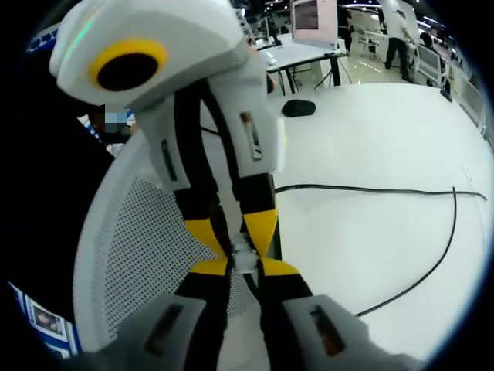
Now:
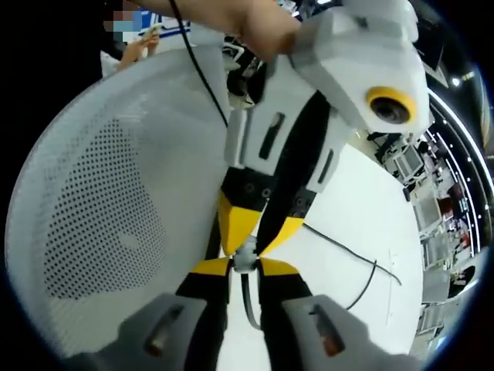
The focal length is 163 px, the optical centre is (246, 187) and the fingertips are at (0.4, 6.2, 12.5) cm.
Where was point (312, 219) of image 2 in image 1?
[360, 178]
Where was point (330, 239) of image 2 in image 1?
[393, 189]
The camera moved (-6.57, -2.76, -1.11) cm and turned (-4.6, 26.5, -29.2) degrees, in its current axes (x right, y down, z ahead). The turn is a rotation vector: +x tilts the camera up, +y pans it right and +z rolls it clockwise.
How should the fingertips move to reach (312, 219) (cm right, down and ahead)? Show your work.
Same point in image 1: (360, 178)
Lens distortion: too large to triangulate
Estimated depth ≈ 33.0 cm
Right of the camera ≈ 14.5 cm
Down from the camera ≈ 6.9 cm
From the fingertips = (right, down, depth) - fingertips = (14.5, 6.9, 33.0) - (0.4, 6.2, 12.5) = (14.1, 0.7, 20.5) cm
Between the fingers? no
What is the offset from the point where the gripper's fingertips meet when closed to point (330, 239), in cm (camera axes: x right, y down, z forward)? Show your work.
Same point in image 1: (393, 189)
Lens distortion: too large to triangulate
Estimated depth ≈ 31.5 cm
Right of the camera ≈ 18.7 cm
Down from the camera ≈ 11.5 cm
From the fingertips = (right, down, depth) - fingertips = (18.7, 11.5, 31.5) - (0.4, 6.2, 12.5) = (18.3, 5.3, 19.0) cm
Between the fingers? no
